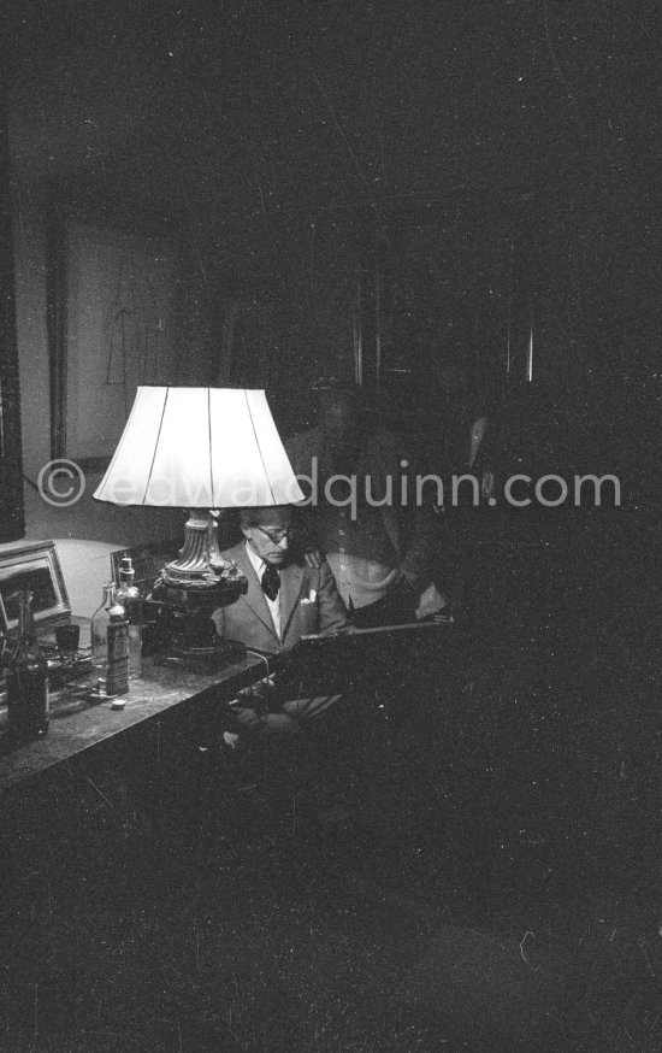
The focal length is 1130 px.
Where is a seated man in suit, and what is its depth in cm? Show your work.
Position in the image: (279, 612)
Edge pixels: (272, 509), (287, 730)
Apparent size = √((287 - 272)² + (730 - 509)²) = 222 px
Actual size ≈ 78.1 cm
Depth = focal length × actual size / apparent size = 1130 × 78.1 / 222 = 397.5 cm
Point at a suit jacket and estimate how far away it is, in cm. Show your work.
Position in the image: (291, 593)
Edge pixels: (214, 613), (341, 600)
Apparent size = √((341 - 214)² + (613 - 600)²) = 128 px
Actual size ≈ 44.9 cm
Depth = focal length × actual size / apparent size = 1130 × 44.9 / 128 = 396.4 cm
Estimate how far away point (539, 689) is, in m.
3.522
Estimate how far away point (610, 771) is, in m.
3.449
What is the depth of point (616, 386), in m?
3.295
